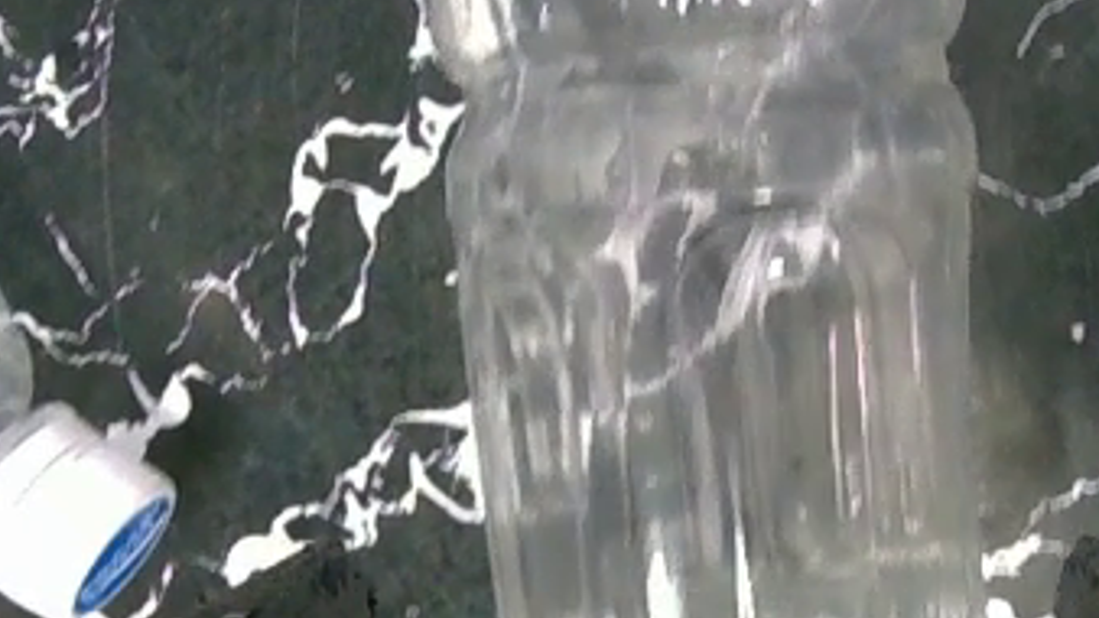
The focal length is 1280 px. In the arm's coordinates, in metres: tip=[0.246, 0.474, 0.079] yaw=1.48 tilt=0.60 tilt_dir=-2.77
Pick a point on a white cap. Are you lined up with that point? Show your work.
White cap: at (56, 515)
Spot straight below the gripper: (707, 566)
Gap right in the picture ≈ -0.120 m
Gap up in the picture ≈ -0.019 m (measured in the arm's xy plane; from this camera angle, the point appears above the landing spot)
Picture right, in the arm's axes = (cos(yaw), sin(yaw)) = (cos(1.48), sin(1.48)) = (0.091, 0.996)
Picture up, in the arm's axes = (-sin(yaw), cos(yaw)) = (-0.996, 0.091)
Move = gap right · picture right + gap up · picture up = -0.120 · (0.091, 0.996) + (-0.019) · (-0.996, 0.091) = (0.008, -0.121) m
Target = tip + move = (0.246, 0.474) + (0.008, -0.121) = (0.254, 0.353) m
Distance to move = √(0.008² + (-0.121)²) = 0.121 m
Lined up (within 0.02 m)? 0.121 ≥ 0.02, so no
